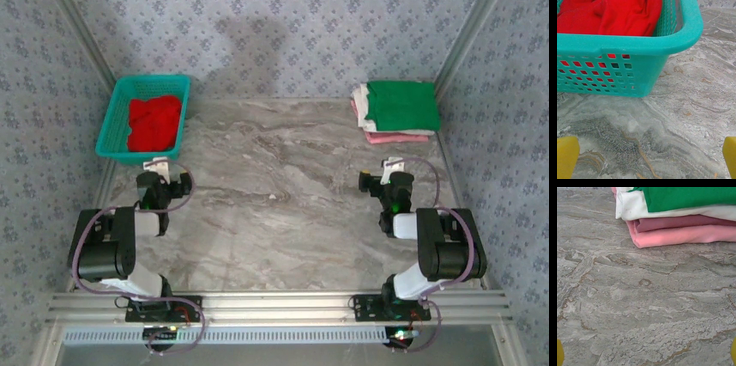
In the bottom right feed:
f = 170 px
[request] Tell me the sideways offset of the white t-shirt at (632, 206) relative to the end effector. No need to be exact.
[reply] left by 18 millimetres
[request] What's the approach distance from the fingertips to the white t-shirt at (632, 206)? No need to be exact.
[reply] 175 millimetres
